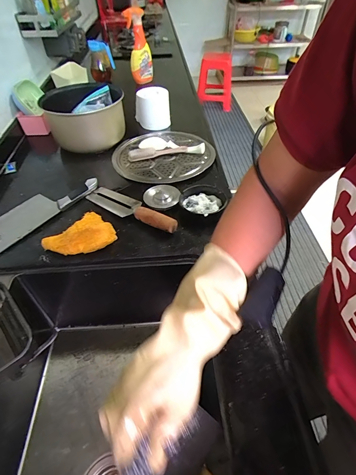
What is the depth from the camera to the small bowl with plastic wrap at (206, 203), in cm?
61.7
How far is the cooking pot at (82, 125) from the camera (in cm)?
80.6
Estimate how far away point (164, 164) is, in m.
0.77
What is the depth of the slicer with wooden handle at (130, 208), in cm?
60.5
